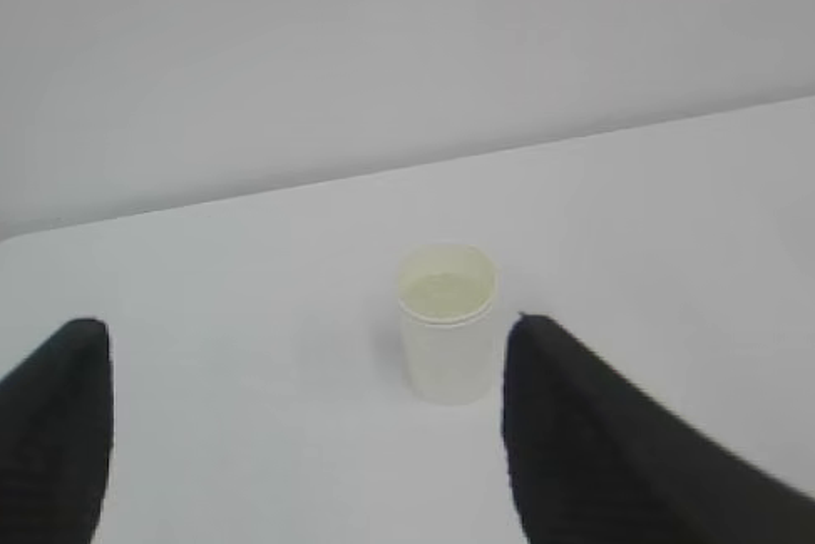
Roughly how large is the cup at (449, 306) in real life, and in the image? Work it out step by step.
Physical size ≈ 10.0 cm
Edge pixels: (444, 245), (458, 402)
Size in pixels = √((458 − 444)² + (402 − 245)²) = 158 px
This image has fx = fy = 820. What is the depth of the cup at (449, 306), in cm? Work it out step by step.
Distance from the camera = focal length × physical size / size in pixels = 820 × 10.0 / 158 = 51.9 cm
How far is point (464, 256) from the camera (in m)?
0.543
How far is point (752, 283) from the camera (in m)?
0.580
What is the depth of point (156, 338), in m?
0.626
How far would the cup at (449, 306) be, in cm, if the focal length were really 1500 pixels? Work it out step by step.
Distance from the camera = focal length × physical size / size in pixels = 1500 × 10.0 / 158 = 94.9 cm
